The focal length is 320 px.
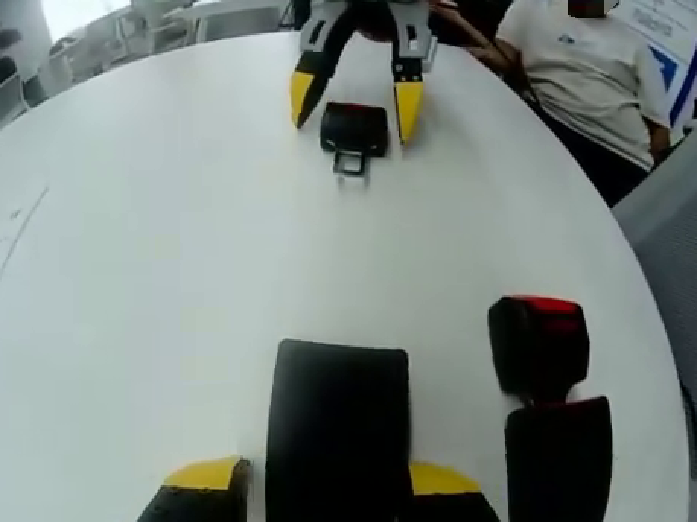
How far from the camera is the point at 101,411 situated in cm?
11.3

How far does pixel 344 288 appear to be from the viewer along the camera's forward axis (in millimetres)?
166

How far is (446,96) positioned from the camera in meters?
0.33

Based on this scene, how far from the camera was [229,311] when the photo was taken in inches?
6.05

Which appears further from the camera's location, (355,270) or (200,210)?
(200,210)

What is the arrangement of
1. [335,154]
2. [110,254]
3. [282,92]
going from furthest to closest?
[282,92] → [335,154] → [110,254]

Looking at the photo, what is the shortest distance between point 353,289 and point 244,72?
355mm

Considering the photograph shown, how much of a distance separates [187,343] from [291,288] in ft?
0.20

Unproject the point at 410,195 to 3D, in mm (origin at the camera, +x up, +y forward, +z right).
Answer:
(45, 214, 42)

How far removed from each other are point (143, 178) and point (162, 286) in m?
0.12

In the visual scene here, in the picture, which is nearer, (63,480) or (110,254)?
(63,480)

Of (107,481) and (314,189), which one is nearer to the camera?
(107,481)

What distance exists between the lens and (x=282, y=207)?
19.9cm

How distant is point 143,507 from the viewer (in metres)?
0.09

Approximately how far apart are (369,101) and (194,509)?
34.1cm

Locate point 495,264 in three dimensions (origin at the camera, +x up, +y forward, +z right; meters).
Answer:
(0.001, 0.185, 0.091)

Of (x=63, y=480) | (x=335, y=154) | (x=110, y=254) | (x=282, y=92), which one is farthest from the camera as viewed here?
(x=282, y=92)

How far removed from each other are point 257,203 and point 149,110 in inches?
9.73

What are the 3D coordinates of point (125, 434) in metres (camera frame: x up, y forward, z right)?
(-0.080, 0.109, -0.106)

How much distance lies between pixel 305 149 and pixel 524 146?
0.732 ft

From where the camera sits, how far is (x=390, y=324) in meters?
0.16

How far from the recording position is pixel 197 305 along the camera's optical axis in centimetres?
15.5

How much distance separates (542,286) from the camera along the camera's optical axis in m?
0.18
